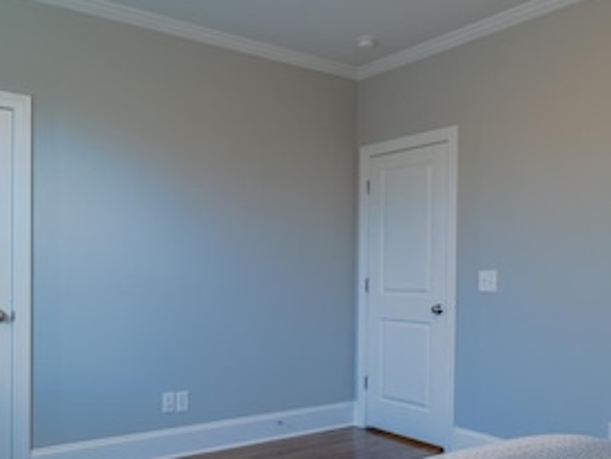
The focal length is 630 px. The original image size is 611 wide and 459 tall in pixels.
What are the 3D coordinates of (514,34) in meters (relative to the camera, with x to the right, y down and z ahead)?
(1.20, -1.11, 3.85)

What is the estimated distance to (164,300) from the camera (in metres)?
3.80

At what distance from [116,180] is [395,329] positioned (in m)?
2.12

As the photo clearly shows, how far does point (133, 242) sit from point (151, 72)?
3.37 feet

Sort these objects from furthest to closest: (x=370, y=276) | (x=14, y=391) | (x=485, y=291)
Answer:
(x=370, y=276) > (x=485, y=291) > (x=14, y=391)

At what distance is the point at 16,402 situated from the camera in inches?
127

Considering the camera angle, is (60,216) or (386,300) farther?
(386,300)

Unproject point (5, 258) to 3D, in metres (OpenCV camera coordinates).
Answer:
(-1.58, 0.16, 3.26)

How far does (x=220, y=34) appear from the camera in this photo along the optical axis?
4095 millimetres

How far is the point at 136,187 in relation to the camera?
12.3ft

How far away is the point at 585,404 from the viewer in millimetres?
3329

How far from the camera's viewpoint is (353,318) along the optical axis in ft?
15.4

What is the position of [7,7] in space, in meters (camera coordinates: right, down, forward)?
(-1.56, -1.14, 3.38)

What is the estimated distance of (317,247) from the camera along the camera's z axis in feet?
14.9

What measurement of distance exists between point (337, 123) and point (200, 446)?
248cm

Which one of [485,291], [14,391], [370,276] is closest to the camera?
[14,391]

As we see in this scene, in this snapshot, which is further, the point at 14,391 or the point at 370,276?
the point at 370,276

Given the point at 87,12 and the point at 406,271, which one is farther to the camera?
the point at 406,271

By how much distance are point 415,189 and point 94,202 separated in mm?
2092

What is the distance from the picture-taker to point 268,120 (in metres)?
4.37

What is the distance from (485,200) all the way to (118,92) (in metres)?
2.27

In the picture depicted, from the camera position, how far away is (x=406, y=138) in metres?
4.43

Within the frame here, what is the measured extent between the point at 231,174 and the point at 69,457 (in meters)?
1.98
